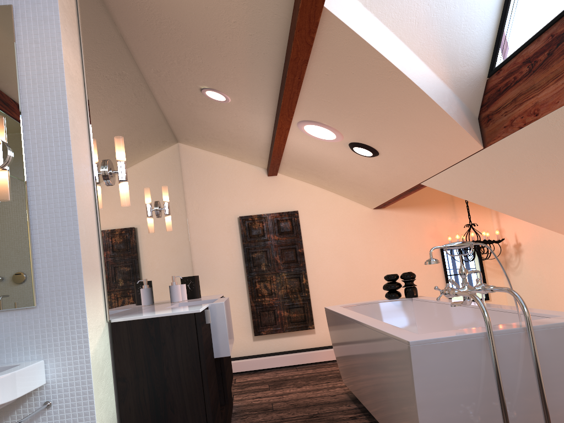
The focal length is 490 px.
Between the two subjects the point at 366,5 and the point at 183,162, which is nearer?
the point at 366,5

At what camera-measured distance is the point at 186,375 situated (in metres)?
2.01

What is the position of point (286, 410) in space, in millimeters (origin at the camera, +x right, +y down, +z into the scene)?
(30, 1279, 3488)

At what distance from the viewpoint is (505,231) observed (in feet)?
17.3

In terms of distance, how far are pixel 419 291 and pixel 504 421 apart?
362 cm

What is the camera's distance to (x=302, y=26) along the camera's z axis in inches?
86.4

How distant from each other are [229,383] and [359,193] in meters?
2.51

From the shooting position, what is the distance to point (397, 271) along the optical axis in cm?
537

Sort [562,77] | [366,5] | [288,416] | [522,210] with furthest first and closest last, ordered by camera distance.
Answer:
[288,416] > [522,210] > [366,5] > [562,77]

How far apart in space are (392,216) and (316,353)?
1.72m

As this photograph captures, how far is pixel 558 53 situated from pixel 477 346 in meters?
1.35

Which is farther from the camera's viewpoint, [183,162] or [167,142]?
[183,162]

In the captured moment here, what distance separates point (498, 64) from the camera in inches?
105

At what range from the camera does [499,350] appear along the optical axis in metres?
1.88

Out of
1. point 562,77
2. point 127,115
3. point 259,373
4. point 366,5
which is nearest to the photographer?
point 562,77

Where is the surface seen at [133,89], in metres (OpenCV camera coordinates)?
(-0.96, -0.91, 3.14)

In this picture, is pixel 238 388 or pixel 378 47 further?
pixel 238 388

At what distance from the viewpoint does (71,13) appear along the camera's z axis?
2.08 metres

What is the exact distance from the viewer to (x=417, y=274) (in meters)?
5.38

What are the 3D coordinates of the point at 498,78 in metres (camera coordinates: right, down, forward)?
(1.17, -0.83, 2.64)

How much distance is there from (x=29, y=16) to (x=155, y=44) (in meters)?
1.18

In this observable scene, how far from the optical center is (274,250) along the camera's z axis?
5249 millimetres

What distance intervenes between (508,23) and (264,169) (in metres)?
3.21
